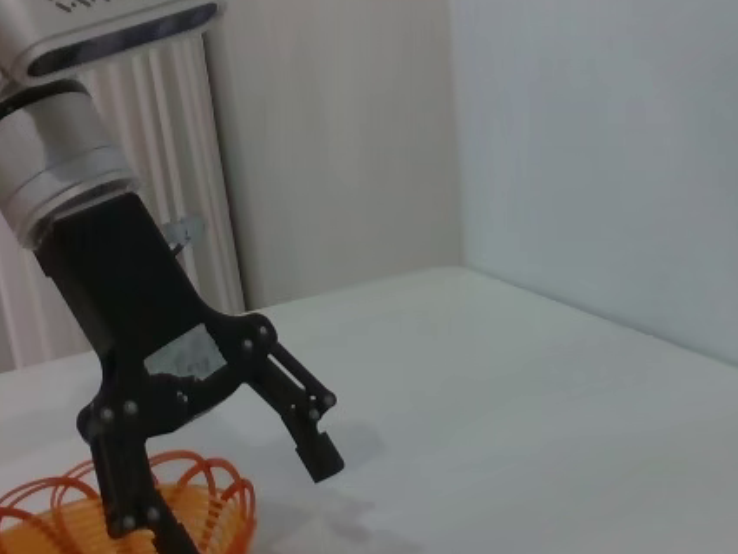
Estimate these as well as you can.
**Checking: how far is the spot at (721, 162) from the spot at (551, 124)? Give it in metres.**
Close to 0.157 metres.

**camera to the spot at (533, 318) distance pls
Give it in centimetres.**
It's 72.1 centimetres away.

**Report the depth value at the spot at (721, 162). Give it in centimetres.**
I'd say 58.5 centimetres.

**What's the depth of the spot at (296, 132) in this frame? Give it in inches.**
It's 65.8 inches away.

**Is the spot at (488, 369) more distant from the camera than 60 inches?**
no

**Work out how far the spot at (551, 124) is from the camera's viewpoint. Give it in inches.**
The camera is 28.4 inches from the spot at (551, 124).

